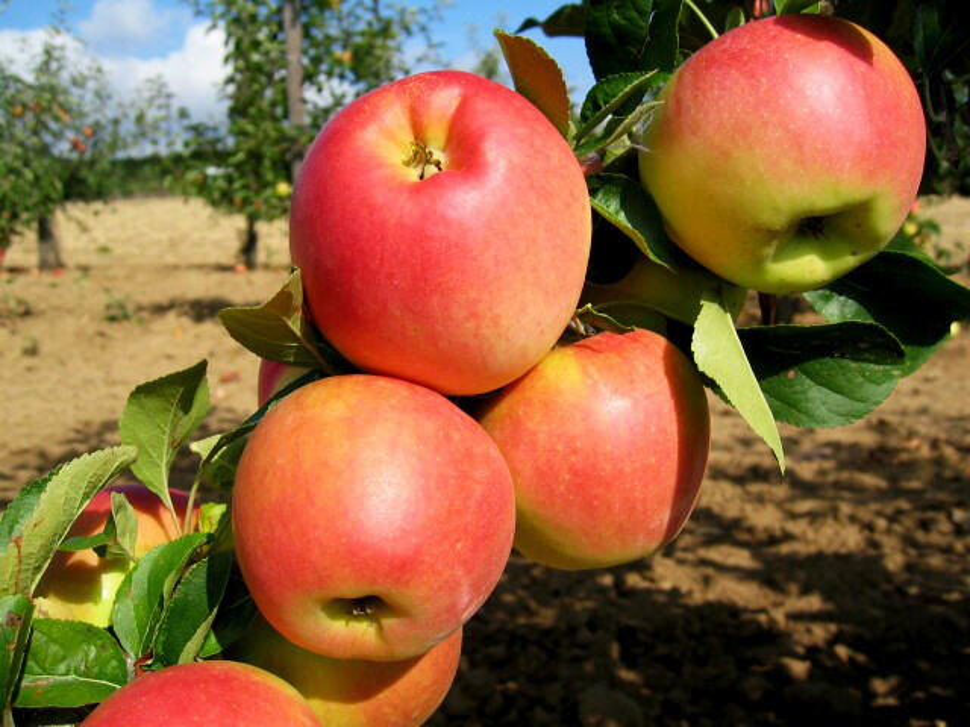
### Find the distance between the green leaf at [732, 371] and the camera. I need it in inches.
13 in

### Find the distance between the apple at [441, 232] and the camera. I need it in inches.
12 in

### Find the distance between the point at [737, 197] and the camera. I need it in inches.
12 in

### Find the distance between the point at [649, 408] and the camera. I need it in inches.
13 in

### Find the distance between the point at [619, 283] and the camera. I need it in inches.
14 in

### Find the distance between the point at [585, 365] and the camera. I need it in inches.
13 in

